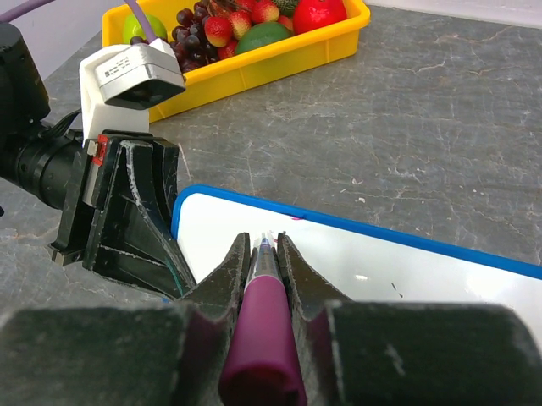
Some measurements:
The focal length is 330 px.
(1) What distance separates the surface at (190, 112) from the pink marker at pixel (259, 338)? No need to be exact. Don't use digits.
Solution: Forty-six centimetres.
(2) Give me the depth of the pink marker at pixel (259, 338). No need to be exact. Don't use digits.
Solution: Seven centimetres.
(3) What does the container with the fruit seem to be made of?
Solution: Plastic
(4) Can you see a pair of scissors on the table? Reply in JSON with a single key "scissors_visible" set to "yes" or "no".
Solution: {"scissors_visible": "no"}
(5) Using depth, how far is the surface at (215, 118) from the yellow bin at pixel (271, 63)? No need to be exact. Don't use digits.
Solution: Eleven centimetres.
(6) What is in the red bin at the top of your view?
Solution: The bin is yellow, not red, and it holds what look like fruits.
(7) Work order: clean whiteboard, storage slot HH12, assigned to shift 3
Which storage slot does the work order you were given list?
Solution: HH12
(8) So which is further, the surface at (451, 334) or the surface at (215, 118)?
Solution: The surface at (215, 118).
